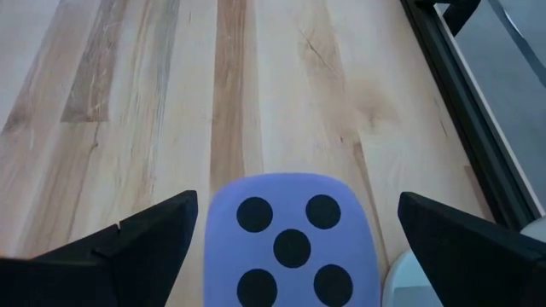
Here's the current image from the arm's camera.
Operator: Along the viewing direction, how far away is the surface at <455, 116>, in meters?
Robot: approximately 0.262 m
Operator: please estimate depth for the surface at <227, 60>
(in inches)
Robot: approximately 11.2 in
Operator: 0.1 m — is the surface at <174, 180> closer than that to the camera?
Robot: no
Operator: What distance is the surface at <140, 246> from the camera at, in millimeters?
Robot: approximately 69 mm
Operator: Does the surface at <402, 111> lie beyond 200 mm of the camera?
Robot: yes
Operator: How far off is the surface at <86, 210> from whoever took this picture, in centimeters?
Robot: approximately 20.7 cm
